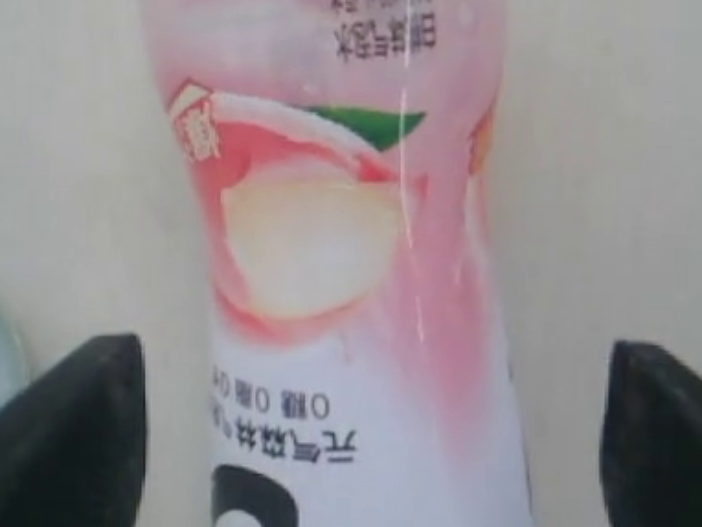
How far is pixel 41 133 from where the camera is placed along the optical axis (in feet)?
0.686

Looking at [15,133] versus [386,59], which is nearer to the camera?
[386,59]

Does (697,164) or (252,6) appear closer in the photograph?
(252,6)

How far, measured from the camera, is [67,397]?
0.099m

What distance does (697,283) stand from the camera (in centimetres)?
21.7

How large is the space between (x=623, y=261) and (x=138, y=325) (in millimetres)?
117

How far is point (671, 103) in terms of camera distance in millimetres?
203

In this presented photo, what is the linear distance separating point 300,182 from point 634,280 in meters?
0.105

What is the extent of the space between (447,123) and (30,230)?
116 mm

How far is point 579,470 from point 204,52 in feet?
0.483

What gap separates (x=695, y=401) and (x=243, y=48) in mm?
83

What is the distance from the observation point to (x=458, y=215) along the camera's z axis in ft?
0.513

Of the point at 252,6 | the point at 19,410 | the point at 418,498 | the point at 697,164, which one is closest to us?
the point at 19,410

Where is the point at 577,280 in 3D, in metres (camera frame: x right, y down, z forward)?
(0.054, 0.004, 0.217)

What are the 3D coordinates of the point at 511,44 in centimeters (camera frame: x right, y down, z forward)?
(3.6, -4.9, 20.0)

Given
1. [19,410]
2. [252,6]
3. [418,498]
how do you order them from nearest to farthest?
[19,410] → [252,6] → [418,498]

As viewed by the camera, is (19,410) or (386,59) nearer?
(19,410)

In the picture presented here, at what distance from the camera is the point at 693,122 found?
0.204 meters

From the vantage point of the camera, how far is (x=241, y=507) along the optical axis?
0.172 metres

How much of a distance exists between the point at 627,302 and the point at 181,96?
12.3cm

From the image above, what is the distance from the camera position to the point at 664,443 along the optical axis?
0.101 m

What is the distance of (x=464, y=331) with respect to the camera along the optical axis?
0.541ft

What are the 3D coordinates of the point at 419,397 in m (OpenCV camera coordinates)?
(0.012, 0.023, 0.161)
